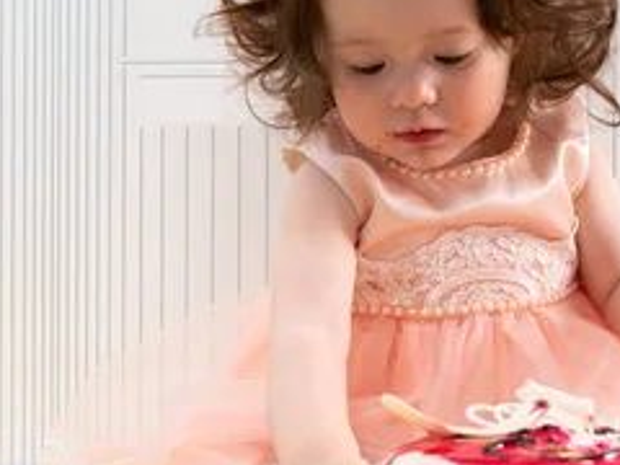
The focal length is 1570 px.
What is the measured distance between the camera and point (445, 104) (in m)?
1.02

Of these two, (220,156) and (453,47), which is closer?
(453,47)

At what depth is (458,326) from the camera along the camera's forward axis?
3.52 ft

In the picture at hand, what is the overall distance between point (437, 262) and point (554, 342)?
10 cm

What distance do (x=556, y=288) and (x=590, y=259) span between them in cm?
5

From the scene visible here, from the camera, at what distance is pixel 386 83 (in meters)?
1.01

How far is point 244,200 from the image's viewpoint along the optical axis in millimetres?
1358

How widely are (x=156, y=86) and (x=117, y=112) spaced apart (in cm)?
4

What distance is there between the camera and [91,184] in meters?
1.36

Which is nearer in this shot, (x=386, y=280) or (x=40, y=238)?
(x=386, y=280)

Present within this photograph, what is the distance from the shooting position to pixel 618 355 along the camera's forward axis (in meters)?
1.07

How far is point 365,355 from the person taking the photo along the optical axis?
109 centimetres

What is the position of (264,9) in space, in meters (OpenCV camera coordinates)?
(-0.03, -0.15, 1.09)

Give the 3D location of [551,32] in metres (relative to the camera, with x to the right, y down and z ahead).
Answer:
(0.16, -0.13, 1.04)

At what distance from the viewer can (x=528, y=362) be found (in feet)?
3.45

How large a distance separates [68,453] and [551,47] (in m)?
0.46

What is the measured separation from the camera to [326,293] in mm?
1030

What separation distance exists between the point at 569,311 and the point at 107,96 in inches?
18.6

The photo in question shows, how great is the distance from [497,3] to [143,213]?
463 millimetres

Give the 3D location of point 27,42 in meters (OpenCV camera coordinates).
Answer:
(-0.25, -0.17, 1.36)

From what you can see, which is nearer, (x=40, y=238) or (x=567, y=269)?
(x=567, y=269)
